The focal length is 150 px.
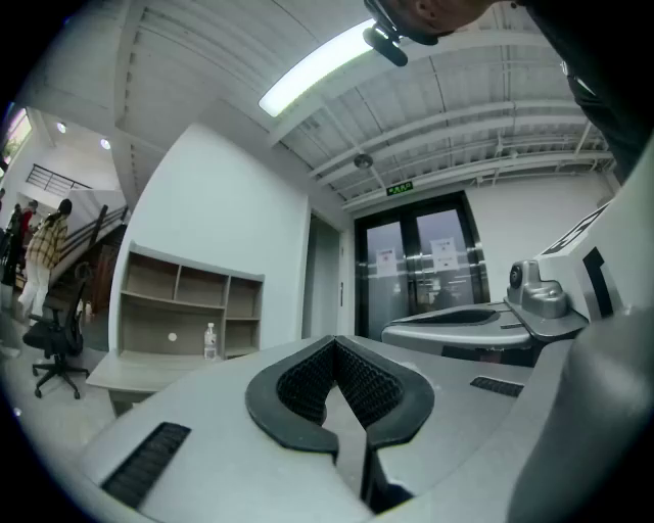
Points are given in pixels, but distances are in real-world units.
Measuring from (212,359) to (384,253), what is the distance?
247.9 cm

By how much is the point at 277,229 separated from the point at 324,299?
1.616 meters

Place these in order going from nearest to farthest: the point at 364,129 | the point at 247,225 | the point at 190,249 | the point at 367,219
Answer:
the point at 190,249 < the point at 247,225 < the point at 364,129 < the point at 367,219

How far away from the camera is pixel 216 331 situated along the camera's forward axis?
0.828 m

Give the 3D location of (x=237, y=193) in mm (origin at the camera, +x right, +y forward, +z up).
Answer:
(-770, 1103, 553)

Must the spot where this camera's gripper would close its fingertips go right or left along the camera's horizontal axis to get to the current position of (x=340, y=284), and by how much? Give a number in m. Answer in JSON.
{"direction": "right", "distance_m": 0.136}

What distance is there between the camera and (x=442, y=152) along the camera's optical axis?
55.44 inches

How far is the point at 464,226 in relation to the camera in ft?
5.917

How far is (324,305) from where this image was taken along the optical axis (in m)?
2.591

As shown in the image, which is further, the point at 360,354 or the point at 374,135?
the point at 374,135

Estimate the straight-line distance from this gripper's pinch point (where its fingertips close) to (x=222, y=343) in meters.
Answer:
1.049

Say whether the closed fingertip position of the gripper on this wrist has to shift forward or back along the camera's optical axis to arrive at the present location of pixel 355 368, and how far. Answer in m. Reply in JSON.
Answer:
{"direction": "back", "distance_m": 0.025}

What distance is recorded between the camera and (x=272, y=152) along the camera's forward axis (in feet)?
4.685

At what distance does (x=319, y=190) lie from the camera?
202.3cm

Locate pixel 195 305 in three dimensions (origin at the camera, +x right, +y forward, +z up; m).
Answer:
(-0.775, 0.700, -0.259)

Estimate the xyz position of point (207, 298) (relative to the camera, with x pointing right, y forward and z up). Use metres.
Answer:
(-0.804, 0.839, -0.249)

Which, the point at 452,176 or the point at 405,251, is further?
the point at 405,251

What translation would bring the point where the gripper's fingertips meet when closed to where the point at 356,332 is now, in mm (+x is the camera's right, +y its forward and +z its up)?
(376, 2163, -1067)

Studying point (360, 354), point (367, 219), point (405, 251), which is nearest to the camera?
point (360, 354)

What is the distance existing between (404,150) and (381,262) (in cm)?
162.5

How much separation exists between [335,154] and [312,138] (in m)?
0.355

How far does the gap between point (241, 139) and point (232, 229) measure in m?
0.932

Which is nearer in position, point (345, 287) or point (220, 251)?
point (220, 251)

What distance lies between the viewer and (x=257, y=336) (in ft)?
3.220

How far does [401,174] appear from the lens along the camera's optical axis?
188.5cm

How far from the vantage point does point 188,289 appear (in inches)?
29.56

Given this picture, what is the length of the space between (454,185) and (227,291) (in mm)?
2967
